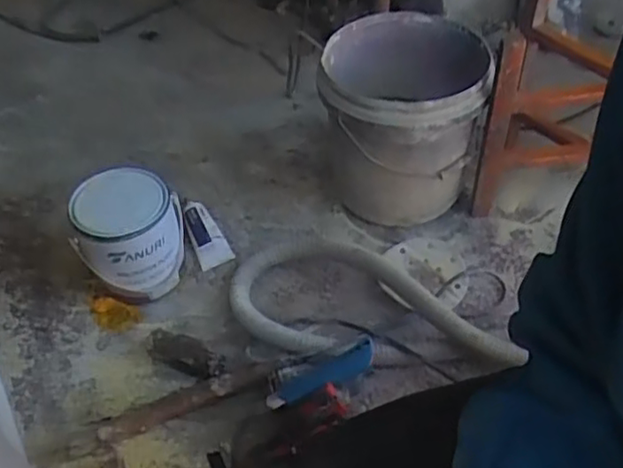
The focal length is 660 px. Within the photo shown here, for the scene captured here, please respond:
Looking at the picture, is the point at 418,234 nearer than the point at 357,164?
Yes

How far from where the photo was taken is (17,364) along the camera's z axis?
971 mm

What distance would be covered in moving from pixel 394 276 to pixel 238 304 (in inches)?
9.40

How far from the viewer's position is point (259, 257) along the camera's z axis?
40.97 inches

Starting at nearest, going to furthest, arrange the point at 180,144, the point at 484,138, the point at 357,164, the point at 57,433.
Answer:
the point at 57,433 → the point at 484,138 → the point at 357,164 → the point at 180,144

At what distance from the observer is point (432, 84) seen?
1122 millimetres

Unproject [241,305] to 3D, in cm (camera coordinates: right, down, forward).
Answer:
(-10.5, 10.6, 98.2)

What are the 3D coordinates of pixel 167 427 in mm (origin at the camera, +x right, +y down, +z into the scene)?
(-195, 262, 890)

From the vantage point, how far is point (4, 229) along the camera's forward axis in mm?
1167

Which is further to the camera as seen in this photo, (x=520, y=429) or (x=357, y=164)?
(x=357, y=164)

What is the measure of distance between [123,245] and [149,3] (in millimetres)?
950

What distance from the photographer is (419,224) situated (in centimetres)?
111.7

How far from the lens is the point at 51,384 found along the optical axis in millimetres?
944

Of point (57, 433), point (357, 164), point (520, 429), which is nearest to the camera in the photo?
point (520, 429)

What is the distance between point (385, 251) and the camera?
1.087 metres

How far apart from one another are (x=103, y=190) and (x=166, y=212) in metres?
0.096

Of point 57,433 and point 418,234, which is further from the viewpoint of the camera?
point 418,234

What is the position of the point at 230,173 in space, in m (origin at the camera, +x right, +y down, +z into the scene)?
(-0.151, -0.113, 1.231)

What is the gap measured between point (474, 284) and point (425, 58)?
0.385m

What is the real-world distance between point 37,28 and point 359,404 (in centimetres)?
129.1

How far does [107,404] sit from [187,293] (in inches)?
8.47

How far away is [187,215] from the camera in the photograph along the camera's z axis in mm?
1130

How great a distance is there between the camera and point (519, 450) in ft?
1.313
